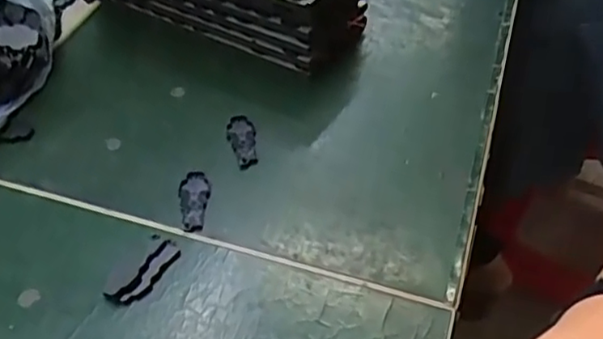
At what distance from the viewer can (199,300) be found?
301mm

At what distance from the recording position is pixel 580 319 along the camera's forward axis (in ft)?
0.83

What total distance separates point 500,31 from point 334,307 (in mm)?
256

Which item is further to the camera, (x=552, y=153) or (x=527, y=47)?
(x=552, y=153)

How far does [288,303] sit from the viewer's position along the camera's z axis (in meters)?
0.30

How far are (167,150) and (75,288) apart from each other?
99 millimetres

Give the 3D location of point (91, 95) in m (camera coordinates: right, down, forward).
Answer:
(-0.137, -0.048, 0.412)

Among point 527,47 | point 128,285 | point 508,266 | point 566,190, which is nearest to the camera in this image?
point 128,285

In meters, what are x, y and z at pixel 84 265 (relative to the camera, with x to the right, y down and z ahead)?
(-0.109, 0.048, 0.316)

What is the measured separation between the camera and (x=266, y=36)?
409 mm

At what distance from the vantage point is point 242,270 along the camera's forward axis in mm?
312

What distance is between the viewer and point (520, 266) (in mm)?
1079

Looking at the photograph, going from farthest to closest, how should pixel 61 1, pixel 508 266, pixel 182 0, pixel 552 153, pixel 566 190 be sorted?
1. pixel 566 190
2. pixel 508 266
3. pixel 552 153
4. pixel 61 1
5. pixel 182 0

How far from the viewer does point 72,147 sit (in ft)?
1.23

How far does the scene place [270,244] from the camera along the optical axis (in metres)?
0.32

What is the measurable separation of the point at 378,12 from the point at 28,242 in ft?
0.94

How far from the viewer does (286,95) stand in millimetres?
409

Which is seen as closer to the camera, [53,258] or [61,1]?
[53,258]

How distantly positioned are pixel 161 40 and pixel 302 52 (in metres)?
0.12

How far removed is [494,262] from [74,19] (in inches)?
32.71

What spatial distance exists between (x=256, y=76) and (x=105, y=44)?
11.9cm

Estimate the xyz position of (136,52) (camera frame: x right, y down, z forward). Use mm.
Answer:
(-116, -82, 446)

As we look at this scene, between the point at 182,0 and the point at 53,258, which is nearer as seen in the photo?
the point at 53,258
